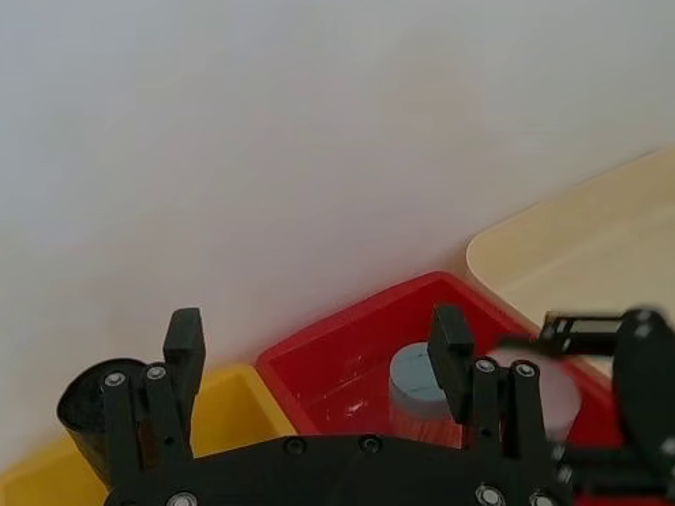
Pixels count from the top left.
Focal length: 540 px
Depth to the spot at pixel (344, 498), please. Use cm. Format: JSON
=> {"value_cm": 9.8}
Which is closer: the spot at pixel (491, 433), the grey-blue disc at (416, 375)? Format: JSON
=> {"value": "spot at pixel (491, 433)"}
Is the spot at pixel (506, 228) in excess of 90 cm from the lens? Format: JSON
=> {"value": false}
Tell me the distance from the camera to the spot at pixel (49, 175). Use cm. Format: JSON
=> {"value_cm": 27.5}
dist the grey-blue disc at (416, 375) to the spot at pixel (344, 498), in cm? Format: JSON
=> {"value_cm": 26.1}
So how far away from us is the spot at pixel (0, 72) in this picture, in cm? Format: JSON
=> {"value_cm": 24.3}
